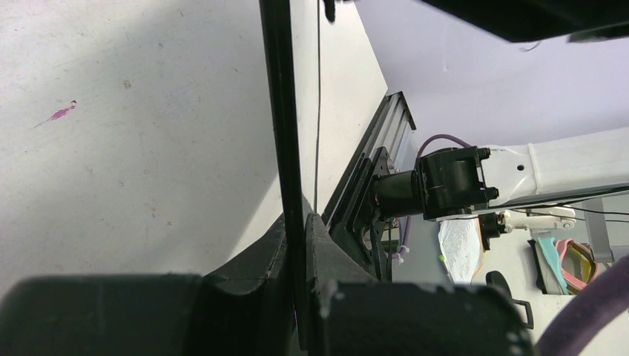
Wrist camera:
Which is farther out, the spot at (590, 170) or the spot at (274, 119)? the spot at (590, 170)
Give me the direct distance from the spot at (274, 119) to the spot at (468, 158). approximately 34.9 centimetres
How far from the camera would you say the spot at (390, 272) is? approximately 45.7 centimetres
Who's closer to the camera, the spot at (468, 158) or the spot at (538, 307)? the spot at (468, 158)
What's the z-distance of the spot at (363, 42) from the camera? approximately 55.6 centimetres
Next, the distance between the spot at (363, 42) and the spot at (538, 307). approximately 255.7 centimetres
